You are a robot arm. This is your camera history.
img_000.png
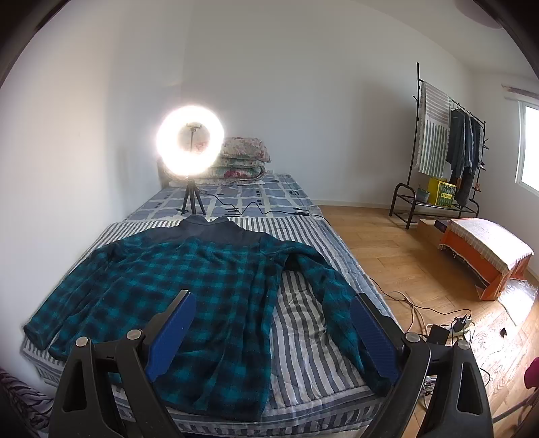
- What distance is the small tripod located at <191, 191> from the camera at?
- Approximately 31.5 inches.
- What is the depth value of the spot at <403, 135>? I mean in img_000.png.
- Somewhere near 66.5 inches.
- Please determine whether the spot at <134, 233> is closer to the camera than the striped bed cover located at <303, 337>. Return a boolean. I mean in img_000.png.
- False
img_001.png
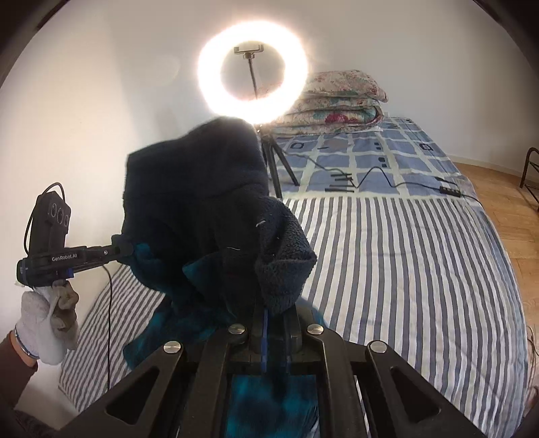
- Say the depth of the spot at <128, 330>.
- Maybe 12.2 inches.
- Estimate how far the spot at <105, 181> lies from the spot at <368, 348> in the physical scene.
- It comes to 25.5 inches.
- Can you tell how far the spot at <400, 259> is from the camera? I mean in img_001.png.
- It's roughly 11.7 inches from the lens.
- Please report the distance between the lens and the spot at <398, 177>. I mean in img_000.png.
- I'd estimate 75.3 inches.
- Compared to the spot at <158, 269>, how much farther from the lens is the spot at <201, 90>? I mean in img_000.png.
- About 36.3 inches further away.
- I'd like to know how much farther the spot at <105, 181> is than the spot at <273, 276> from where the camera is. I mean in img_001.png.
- It's 13.4 inches farther away.
